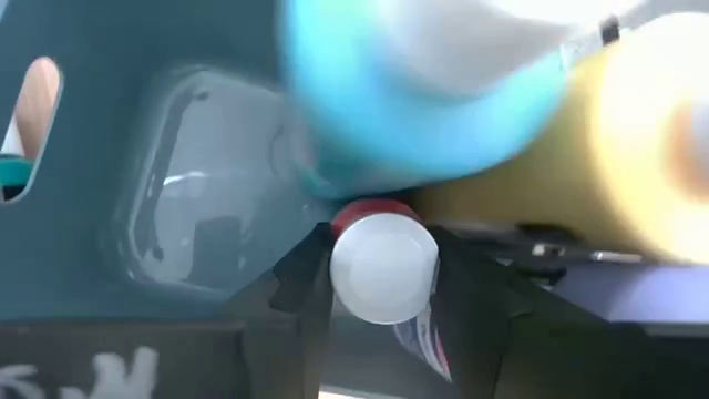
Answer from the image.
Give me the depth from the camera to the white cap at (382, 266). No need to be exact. 0.09 m
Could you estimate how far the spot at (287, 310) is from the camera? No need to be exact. 0.06 m
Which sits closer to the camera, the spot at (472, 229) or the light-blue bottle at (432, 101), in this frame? the light-blue bottle at (432, 101)
